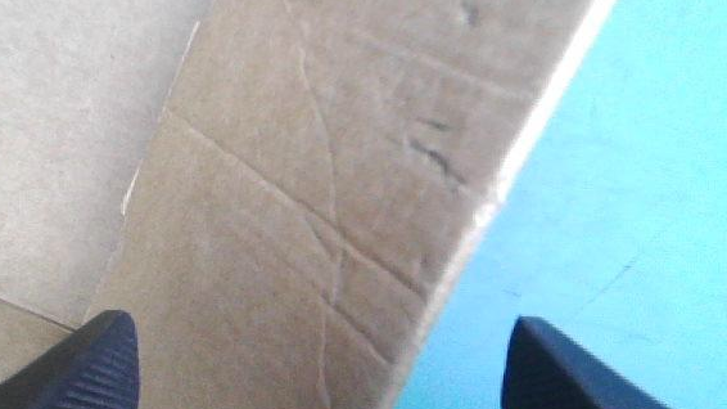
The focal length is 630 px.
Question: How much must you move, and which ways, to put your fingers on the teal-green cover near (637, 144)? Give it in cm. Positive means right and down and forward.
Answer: [10.3, -1.4, 9.7]

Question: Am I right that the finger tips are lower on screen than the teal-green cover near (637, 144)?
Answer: yes

